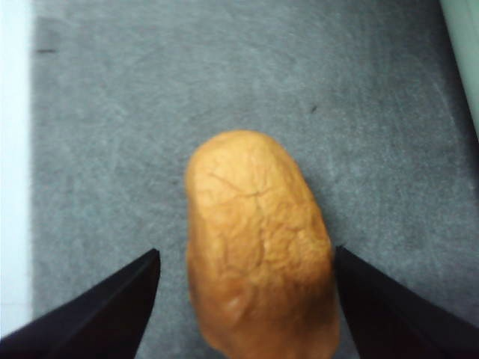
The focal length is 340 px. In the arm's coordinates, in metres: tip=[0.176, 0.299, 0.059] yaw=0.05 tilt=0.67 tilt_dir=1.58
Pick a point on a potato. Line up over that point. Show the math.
Potato: pixel (260, 254)
Where the gripper would land: (248, 259)
Offset right in the picture: about 0.003 m
Offset up in the picture: about 0.001 m
Picture right, in the arm's axes = (cos(yaw), sin(yaw)) = (cos(0.05), sin(0.05)) = (0.999, 0.050)
Picture up, in the arm's axes = (-sin(yaw), cos(yaw)) = (-0.050, 0.999)
Move = offset right * picture right + offset up * picture up = 0.003 * (0.999, 0.050) + 0.001 * (-0.050, 0.999) = (0.003, 0.001) m
Goal = tip + move = (0.176, 0.299) + (0.003, 0.001) = (0.179, 0.300) m
Length of the move = sqrt(0.003^2 + 0.001^2) = 0.003 m
Lined up before the move (within 0.02 m)? 0.003 < 0.02, so yes
